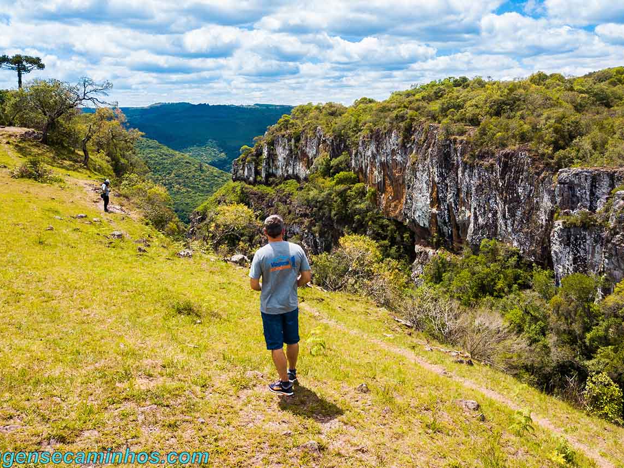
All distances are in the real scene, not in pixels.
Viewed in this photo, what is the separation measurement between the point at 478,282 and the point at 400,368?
31762mm

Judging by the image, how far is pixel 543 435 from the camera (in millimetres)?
7380

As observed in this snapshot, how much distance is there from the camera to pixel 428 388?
8.39 metres

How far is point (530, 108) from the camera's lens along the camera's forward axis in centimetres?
4113

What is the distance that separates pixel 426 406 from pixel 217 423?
12.8 feet

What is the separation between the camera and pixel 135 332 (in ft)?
29.5

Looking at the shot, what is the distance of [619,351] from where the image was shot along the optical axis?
73.7ft

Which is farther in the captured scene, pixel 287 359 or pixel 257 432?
pixel 287 359

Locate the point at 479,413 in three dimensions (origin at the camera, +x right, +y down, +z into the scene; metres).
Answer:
(3.21, 3.44, 7.50)

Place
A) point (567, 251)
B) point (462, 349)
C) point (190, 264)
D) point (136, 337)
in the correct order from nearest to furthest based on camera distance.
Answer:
point (136, 337), point (462, 349), point (190, 264), point (567, 251)

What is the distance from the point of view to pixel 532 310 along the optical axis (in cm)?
2908

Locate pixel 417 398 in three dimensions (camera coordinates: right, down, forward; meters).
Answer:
(2.08, 3.22, 7.70)

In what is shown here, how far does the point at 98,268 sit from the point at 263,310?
10.3m

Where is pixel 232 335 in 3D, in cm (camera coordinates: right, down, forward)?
(-196, 250, 970)

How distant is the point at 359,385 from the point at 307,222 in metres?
65.3

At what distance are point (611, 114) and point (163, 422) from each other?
44.7 meters

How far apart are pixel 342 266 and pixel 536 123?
22.9m

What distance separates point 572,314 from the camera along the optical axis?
26.3 m

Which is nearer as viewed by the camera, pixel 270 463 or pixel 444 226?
pixel 270 463

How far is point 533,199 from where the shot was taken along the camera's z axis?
35.4 metres

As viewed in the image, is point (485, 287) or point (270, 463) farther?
point (485, 287)

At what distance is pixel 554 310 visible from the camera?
1077 inches

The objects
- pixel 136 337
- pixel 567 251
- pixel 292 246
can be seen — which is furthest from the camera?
pixel 567 251
